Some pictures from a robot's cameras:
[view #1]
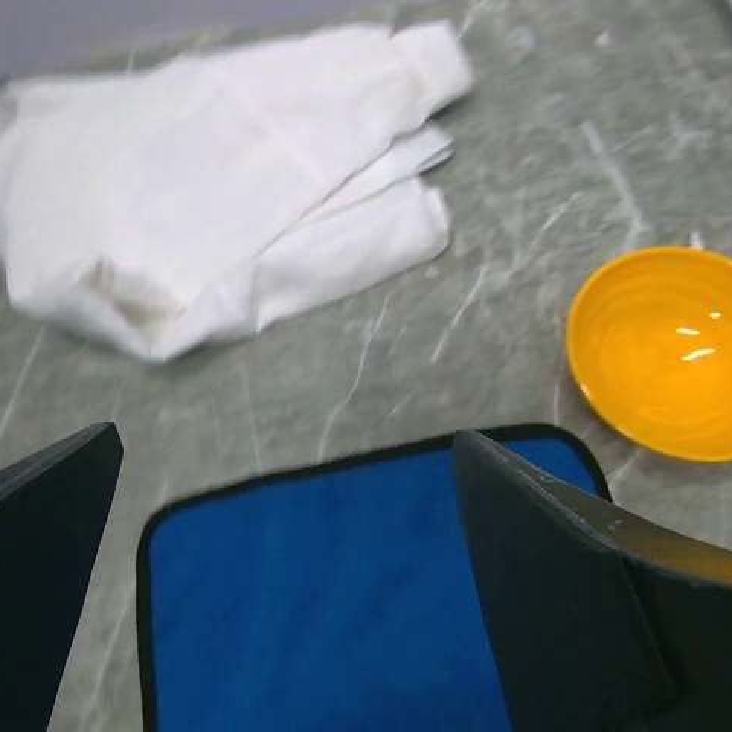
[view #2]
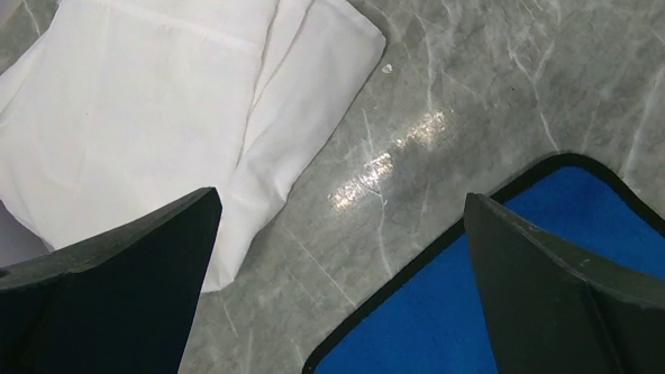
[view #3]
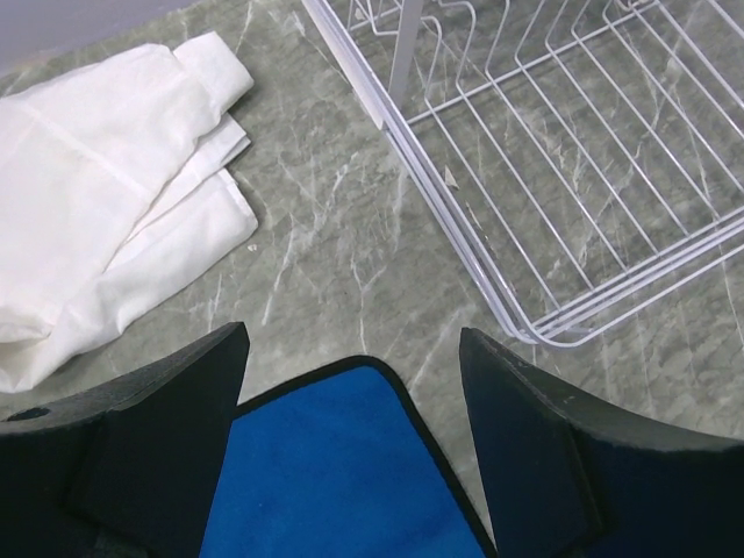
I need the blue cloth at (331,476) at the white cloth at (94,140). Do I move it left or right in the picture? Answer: left
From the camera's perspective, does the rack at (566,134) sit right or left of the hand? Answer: right
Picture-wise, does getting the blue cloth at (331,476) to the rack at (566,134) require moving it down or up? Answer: up
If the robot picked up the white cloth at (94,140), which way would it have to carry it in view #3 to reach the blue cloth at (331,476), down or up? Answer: down
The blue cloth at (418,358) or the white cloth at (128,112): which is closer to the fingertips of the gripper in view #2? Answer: the blue cloth
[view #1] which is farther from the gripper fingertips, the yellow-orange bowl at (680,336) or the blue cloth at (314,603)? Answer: the yellow-orange bowl
